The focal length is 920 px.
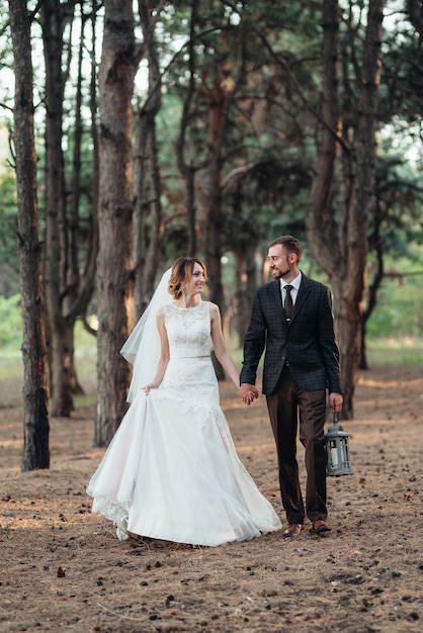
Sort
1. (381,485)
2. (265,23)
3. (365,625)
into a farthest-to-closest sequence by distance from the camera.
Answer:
(265,23), (381,485), (365,625)

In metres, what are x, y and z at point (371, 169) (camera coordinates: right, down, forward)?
(2.91, -2.67, 16.62)

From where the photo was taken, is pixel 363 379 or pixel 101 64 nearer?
pixel 101 64

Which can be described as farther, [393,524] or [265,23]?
[265,23]

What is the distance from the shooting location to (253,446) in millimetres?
14383

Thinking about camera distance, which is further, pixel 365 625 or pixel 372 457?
pixel 372 457

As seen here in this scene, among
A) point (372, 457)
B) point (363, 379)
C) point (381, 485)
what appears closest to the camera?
point (381, 485)

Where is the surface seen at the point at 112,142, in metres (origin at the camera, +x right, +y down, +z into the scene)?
(-1.35, -2.39, 12.52)

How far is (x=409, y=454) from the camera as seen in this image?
1206cm

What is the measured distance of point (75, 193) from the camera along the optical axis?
21203 mm

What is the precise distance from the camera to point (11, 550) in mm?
7426

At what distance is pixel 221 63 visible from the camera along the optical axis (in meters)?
25.3

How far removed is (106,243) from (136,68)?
8.09 ft

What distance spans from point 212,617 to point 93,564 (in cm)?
178

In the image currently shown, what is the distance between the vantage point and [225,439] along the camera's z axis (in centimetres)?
771

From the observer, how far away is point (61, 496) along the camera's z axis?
9609 mm

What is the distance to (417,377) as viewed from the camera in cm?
2886

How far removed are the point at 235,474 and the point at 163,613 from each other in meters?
2.20

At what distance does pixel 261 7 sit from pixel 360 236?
5.91m

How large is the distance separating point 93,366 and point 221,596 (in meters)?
36.3

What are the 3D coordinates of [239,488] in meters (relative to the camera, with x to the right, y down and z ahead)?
(0.23, 1.44, 7.63)

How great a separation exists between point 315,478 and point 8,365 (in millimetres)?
38062

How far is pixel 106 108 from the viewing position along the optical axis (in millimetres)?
12430
